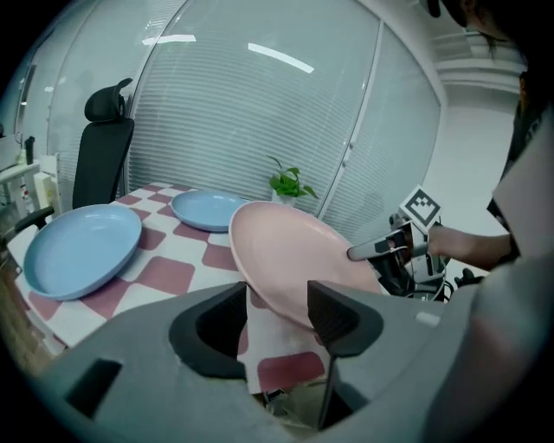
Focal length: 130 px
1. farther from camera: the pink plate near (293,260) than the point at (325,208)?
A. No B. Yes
A
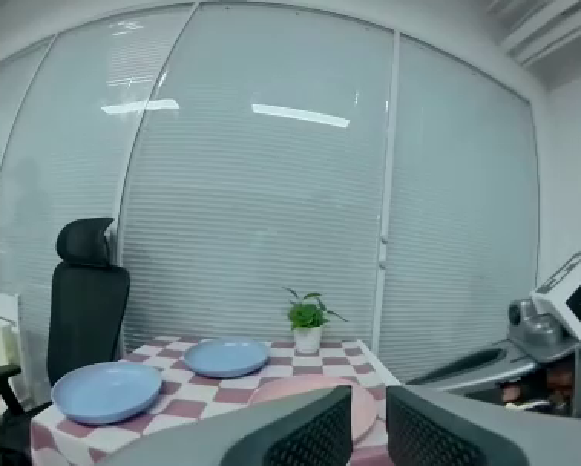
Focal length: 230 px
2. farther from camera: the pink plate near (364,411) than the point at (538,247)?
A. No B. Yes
A
